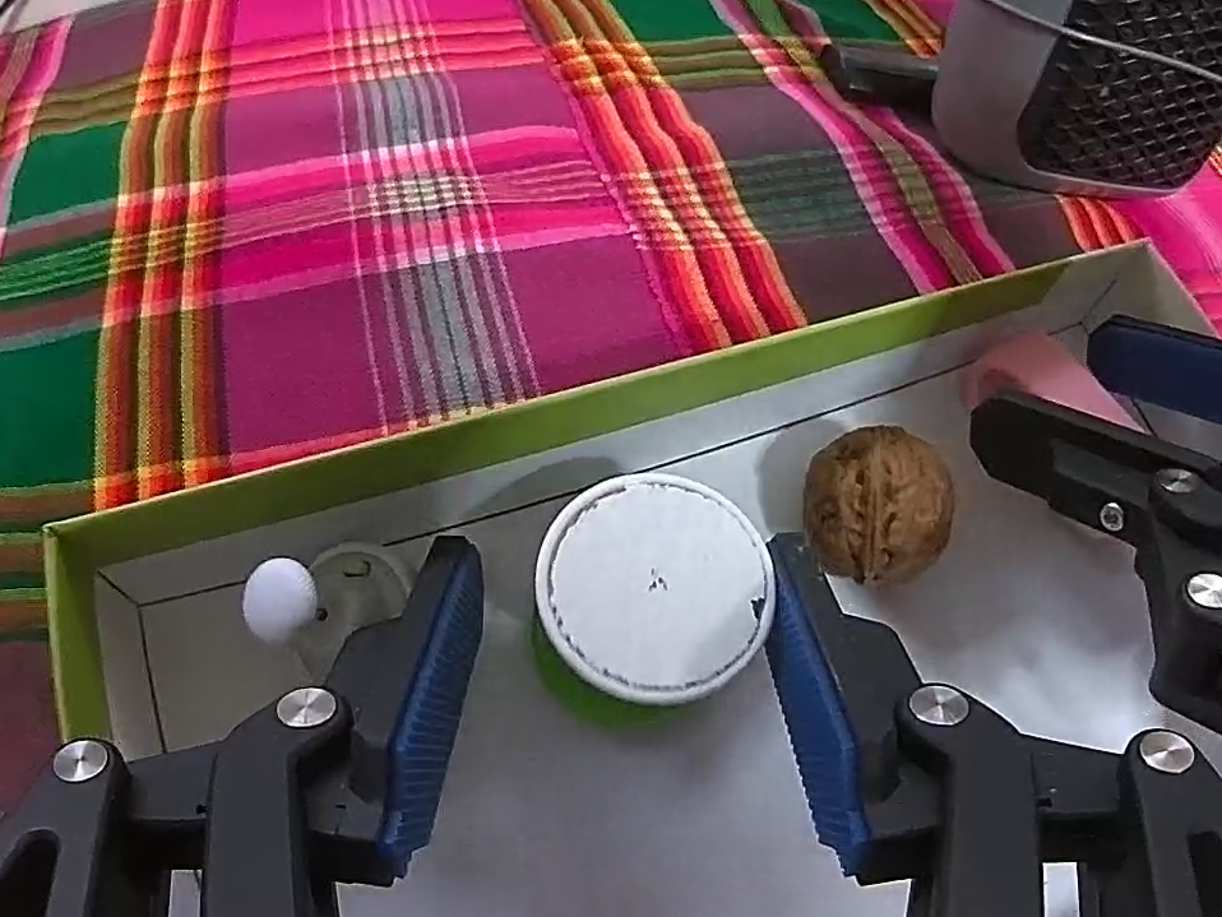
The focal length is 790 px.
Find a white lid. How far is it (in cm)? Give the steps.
Position in the image: (655, 602)
Edge pixels: (533, 589), (773, 589)
Size in pixels = 773 - 533 = 240 px
Real size ~ 3.4 cm
Depth = focal length * real size / size in pixels = 790 * 3.4 / 240 = 11.2 cm
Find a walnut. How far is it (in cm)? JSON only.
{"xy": [878, 504], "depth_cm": 12.7}
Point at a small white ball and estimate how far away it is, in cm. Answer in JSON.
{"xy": [276, 593], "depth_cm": 10.4}
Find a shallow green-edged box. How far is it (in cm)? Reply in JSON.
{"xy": [314, 468], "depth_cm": 10.6}
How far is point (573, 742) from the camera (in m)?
0.119
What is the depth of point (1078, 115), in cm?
18.6
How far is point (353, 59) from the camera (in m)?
0.214
